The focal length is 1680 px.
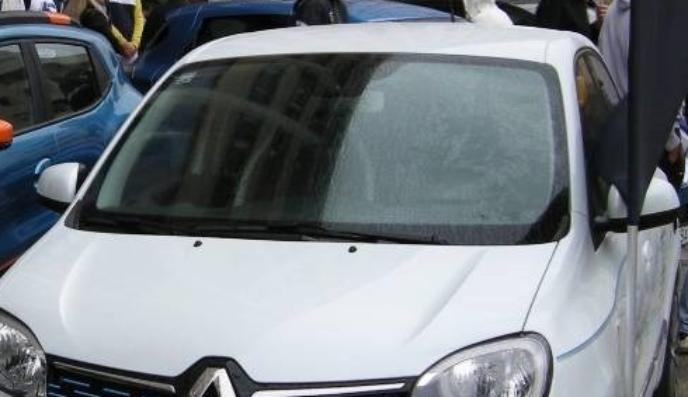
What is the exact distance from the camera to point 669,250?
6.79 meters

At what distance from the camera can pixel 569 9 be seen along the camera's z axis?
34.3 ft

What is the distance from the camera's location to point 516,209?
491 cm

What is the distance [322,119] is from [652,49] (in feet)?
4.65

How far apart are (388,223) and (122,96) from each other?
168 inches

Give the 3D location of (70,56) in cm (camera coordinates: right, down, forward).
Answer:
(-140, -73, 859)

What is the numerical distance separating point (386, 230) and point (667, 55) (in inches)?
40.5

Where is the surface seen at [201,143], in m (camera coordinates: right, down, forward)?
(-0.45, -0.17, 5.34)

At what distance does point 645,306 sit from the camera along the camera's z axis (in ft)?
18.8

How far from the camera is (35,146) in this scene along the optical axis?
314 inches

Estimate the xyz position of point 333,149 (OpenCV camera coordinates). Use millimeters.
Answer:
(-33, -149, 5165)

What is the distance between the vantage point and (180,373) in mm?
4078

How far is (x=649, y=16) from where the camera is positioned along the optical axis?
13.4 feet

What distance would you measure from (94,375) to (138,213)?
1022 millimetres

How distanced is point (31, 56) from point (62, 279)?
12.3 feet

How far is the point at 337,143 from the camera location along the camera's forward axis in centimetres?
518

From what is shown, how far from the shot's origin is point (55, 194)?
18.0ft

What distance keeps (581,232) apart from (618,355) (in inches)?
15.2
